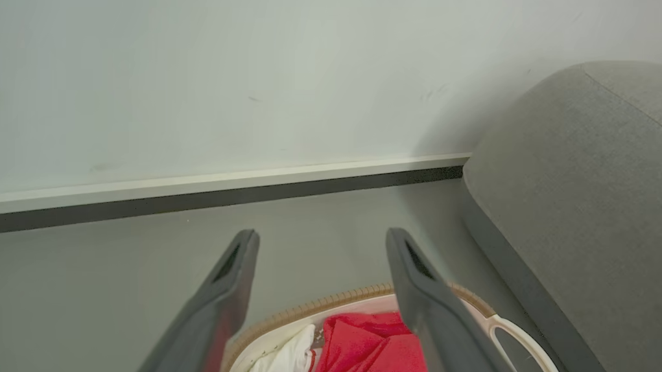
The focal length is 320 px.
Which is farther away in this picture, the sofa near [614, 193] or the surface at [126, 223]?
The surface at [126, 223].
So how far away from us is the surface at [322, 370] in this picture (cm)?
26.3 cm.
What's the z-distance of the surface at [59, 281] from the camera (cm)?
37.9 cm.
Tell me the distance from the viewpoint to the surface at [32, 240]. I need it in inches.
16.1 in.
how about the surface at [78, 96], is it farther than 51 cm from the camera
No.
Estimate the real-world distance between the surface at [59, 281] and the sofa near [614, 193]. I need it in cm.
68.5 cm.
